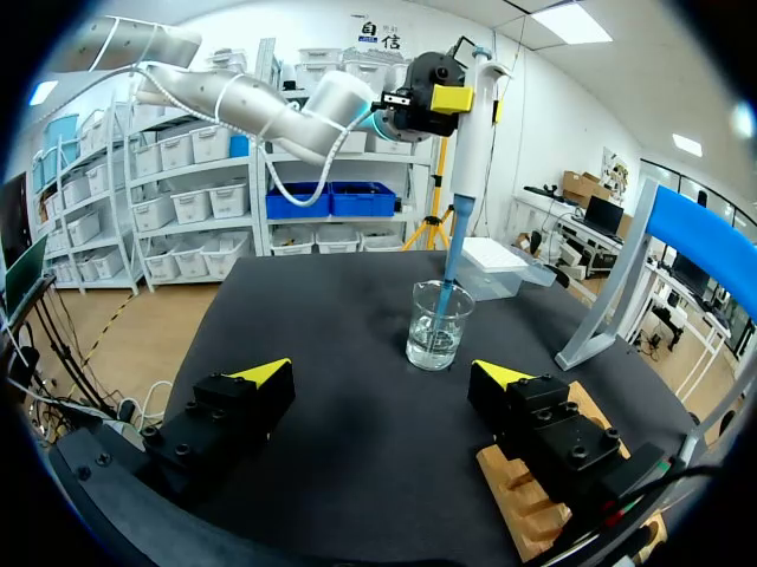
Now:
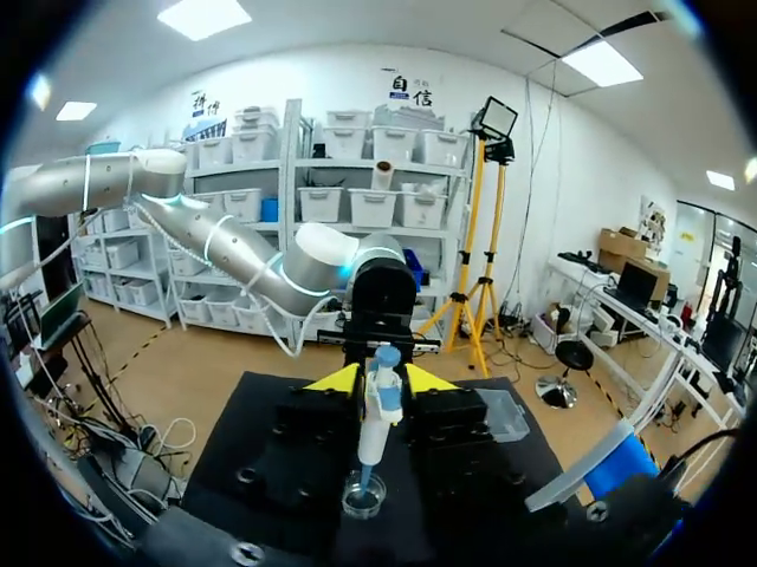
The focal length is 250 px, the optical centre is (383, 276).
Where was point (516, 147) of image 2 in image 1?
hidden
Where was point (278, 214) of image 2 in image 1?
[248, 149]
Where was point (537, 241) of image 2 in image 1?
[502, 177]
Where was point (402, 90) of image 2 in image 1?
[371, 34]
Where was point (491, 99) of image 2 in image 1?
[463, 39]
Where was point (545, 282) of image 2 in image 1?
[512, 217]
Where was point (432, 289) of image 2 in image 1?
[404, 215]
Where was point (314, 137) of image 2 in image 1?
[282, 76]
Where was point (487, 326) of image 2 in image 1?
hidden
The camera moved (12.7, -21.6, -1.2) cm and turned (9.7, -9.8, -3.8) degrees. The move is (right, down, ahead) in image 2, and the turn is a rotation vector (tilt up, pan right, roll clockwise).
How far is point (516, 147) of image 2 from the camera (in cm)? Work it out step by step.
Match in image 1: hidden, so can't triangulate
Depth: about 186.1 cm
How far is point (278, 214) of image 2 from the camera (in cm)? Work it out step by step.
Match in image 1: (248, 149)
Lens distortion: too large to triangulate
Depth: about 150.5 cm
